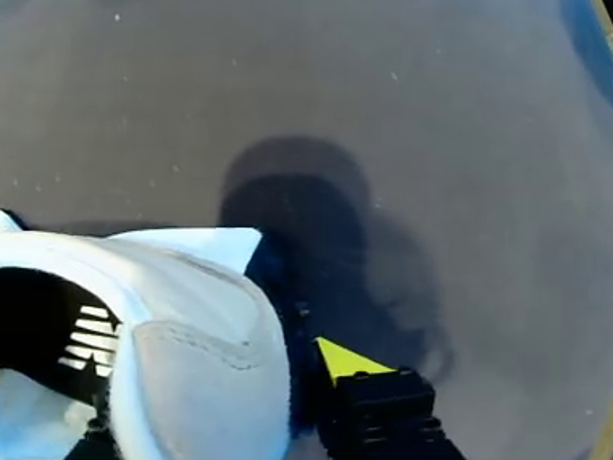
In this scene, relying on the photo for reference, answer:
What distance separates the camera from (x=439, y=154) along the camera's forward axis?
0.17 meters

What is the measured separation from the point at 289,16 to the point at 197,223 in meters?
0.12

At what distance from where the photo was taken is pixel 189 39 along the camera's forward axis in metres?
0.16

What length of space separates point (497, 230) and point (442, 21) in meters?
0.13

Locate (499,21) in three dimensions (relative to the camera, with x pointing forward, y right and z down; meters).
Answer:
(0.174, 0.138, -0.137)

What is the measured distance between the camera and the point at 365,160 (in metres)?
0.16

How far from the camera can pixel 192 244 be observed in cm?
12.3

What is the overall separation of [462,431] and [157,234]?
195 millimetres

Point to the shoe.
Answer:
[187,383]

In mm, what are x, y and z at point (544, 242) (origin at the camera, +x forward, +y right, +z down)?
(168, 143, 10)

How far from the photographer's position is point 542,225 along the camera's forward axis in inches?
6.64

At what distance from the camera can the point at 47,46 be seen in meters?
0.15

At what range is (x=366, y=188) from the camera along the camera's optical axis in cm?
16.0

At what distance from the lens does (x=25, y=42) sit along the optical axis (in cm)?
14.7

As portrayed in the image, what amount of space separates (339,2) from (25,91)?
0.667 ft
